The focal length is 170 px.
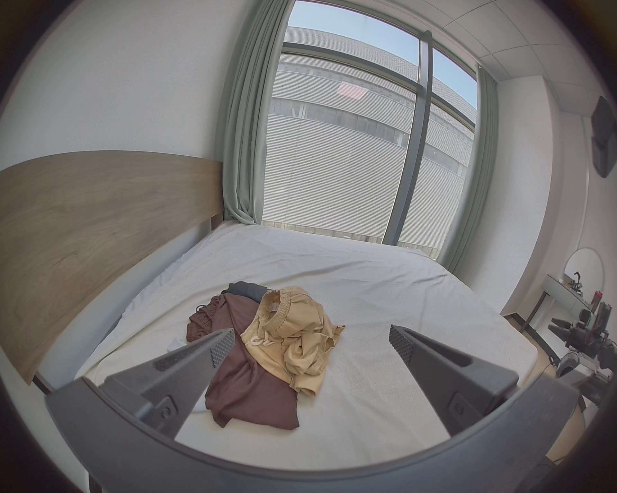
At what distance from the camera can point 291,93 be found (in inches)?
42.22

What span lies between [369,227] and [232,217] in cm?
127.5

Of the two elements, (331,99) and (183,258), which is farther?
(331,99)

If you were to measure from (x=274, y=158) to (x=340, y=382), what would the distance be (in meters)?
1.462

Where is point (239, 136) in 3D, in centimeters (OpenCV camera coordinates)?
(-48.6, -78.5, 99.8)

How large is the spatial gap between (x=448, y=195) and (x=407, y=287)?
4.581 ft

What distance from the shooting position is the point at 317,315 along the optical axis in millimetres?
424

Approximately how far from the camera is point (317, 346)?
41.6 cm

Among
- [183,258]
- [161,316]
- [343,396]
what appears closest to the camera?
[343,396]

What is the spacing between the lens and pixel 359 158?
4.435 ft

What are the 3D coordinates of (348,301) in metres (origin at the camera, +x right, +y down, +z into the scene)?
(0.169, 0.227, 0.665)

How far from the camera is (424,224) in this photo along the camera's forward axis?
60.83 inches

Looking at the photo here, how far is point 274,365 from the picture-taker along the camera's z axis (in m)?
0.342

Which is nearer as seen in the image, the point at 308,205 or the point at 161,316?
the point at 161,316

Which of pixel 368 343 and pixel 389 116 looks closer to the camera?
pixel 368 343

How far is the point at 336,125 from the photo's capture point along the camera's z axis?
4.011 feet

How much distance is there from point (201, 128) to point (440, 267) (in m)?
2.119

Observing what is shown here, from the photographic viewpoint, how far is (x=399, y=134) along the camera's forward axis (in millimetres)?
1281

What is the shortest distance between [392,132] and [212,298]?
6.060 ft

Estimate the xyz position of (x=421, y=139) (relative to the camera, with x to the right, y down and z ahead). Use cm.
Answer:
(104.4, -99.0, 118.8)

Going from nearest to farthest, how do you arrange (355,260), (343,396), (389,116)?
(343,396), (355,260), (389,116)

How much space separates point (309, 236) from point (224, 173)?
0.810 m

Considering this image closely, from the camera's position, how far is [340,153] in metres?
1.321
